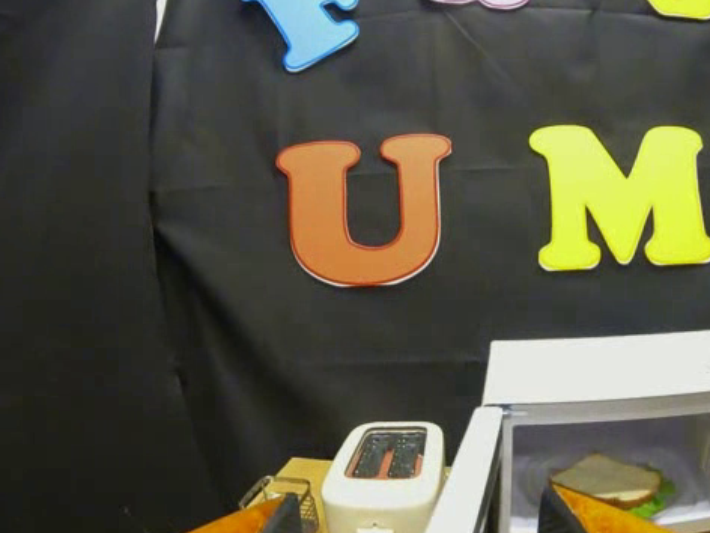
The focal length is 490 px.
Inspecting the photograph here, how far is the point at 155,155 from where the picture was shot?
82.4 cm

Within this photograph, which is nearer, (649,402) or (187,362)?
(649,402)

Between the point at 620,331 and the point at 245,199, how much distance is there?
717 millimetres

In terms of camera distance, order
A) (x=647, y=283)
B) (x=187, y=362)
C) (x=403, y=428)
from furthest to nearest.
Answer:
(x=187, y=362)
(x=647, y=283)
(x=403, y=428)

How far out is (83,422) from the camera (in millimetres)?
658

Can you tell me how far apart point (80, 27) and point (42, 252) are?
0.44 meters

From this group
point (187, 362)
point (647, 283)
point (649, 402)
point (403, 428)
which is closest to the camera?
point (649, 402)

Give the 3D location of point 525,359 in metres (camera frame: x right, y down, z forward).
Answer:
(0.207, 0.128, 0.550)

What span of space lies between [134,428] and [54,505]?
0.22 m

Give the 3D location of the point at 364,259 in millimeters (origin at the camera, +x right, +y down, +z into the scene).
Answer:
(16, -13, 819)

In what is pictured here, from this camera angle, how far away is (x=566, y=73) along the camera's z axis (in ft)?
2.54

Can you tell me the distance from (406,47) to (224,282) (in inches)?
23.39

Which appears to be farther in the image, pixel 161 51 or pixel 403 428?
pixel 161 51

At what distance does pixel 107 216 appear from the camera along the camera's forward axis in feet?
2.38

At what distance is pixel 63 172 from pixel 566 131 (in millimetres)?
862

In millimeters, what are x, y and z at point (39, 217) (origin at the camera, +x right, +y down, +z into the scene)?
(-495, -93, 629)

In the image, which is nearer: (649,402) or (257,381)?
(649,402)

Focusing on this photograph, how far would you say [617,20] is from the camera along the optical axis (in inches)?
29.23

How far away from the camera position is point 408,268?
811mm

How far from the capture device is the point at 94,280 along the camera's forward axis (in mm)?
702

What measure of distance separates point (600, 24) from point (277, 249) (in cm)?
80.0

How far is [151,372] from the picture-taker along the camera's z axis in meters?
0.77

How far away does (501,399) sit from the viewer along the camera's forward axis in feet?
1.38
